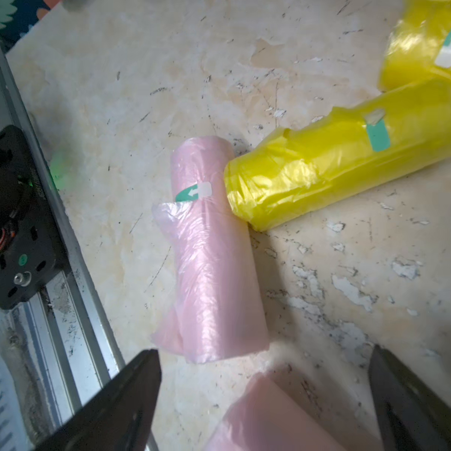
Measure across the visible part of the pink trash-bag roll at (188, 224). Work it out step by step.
Real size ≈ 12.7 cm
Opposite edges: (174, 150), (214, 360)
Size in the image = sqrt((214 - 174)^2 + (360 - 150)^2) = 214 px
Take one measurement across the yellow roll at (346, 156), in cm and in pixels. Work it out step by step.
Real size ≈ 4.6 cm
Opposite edges: (329, 114), (360, 191)
Size in the image = sqrt((360 - 329)^2 + (191 - 114)^2) = 83 px
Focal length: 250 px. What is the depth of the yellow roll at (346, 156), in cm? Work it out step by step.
Depth = focal length * real size / size in the image = 250 * 4.6 / 83 = 13.9 cm
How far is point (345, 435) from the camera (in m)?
0.14
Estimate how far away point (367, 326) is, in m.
0.16
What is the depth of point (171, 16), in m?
0.28
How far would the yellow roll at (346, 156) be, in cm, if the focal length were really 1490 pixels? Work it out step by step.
Depth = focal length * real size / size in the image = 1490 * 4.6 / 83 = 82.6 cm
